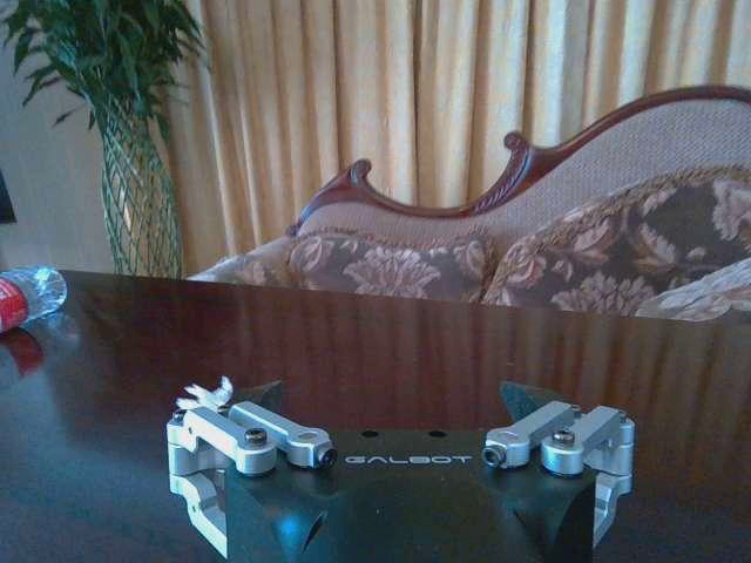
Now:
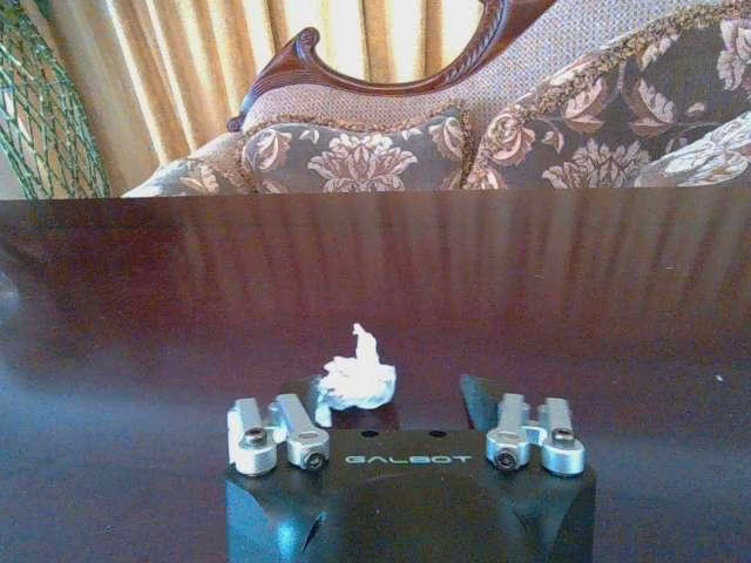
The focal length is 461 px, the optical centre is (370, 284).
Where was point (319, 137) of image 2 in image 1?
[357, 248]
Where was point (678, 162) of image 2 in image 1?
[672, 299]
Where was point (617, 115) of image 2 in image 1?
[622, 252]
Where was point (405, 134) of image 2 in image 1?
[432, 252]
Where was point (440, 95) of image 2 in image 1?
[470, 221]
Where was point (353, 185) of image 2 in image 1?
[382, 291]
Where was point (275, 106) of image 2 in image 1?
[326, 218]
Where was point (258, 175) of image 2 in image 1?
[301, 274]
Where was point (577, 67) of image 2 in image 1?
[587, 208]
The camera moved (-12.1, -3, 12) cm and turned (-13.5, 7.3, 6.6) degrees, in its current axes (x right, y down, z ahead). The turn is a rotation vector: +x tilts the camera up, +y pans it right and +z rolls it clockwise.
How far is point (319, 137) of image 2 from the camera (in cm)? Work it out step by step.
In image 1: (357, 248)
Lens distortion: small
Without the rotation = (357, 248) rotated by (13.5, -7.3, -6.6) degrees = (285, 139)
Disparity in x = 285 - 319 = -34 px
Pixels from centre = 285 - 370 = -85 px
Depth = (focal length * move right - pixels from centre * move ahead) / disparity = (461 * (-12.1) - (-85) * 12) / (-34) = (-5578.1 - (-1020)) / (-34) = -4558.1 / (-34) = 134.1 cm
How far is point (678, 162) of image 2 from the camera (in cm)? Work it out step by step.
In image 1: (672, 299)
Lens distortion: small
Without the rotation = (672, 299) rotated by (13.5, -7.3, -6.6) degrees = (595, 162)
Disparity in x = 595 - 678 = -83 px
Pixels from centre = 595 - 370 = 225 px
Depth = (focal length * move right - pixels from centre * move ahead) / disparity = (461 * (-12.1) - 225 * 12) / (-83) = (-5578.1 - 2700) / (-83) = -8278.1 / (-83) = 99.7 cm
